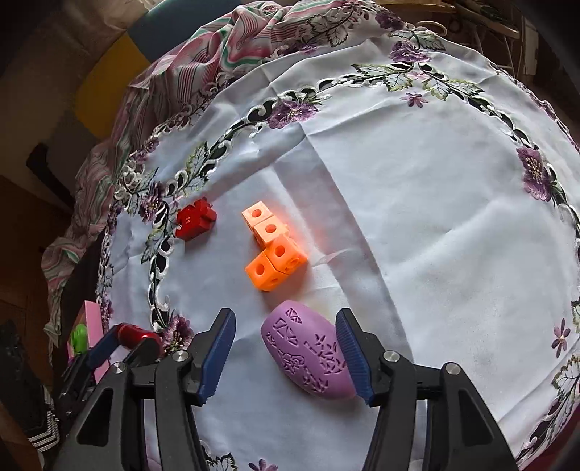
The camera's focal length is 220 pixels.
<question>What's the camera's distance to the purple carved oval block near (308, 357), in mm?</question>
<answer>115</answer>
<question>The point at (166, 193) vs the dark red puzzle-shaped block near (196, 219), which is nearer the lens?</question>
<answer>dark red puzzle-shaped block near (196, 219)</answer>
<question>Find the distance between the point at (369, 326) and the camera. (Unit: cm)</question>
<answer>13.0</answer>
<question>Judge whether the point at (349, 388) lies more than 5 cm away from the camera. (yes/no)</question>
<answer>Yes</answer>
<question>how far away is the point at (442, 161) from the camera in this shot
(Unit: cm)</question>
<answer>14.0</answer>
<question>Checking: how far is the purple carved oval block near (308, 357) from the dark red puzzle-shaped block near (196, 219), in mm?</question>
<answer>167</answer>
